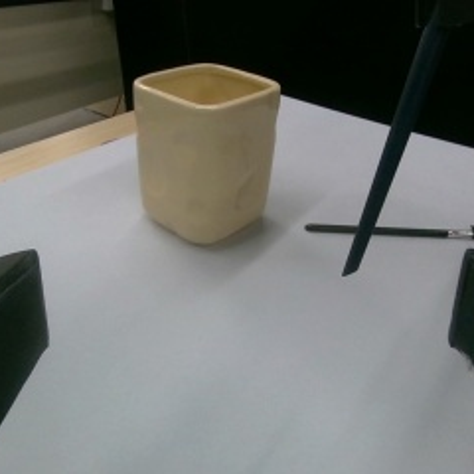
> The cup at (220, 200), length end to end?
About 13.9 centimetres.
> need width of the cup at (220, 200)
That'd be about 9.7 centimetres.
